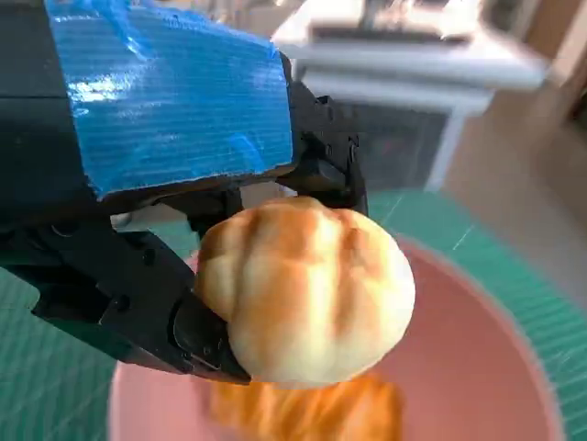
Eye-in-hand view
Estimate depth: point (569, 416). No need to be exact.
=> Roughly 25 centimetres
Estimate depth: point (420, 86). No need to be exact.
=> Roughly 95 centimetres
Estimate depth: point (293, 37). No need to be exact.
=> Roughly 92 centimetres
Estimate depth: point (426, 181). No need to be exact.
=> Roughly 119 centimetres
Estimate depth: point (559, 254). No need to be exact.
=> Roughly 145 centimetres
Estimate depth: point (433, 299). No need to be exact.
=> Roughly 23 centimetres
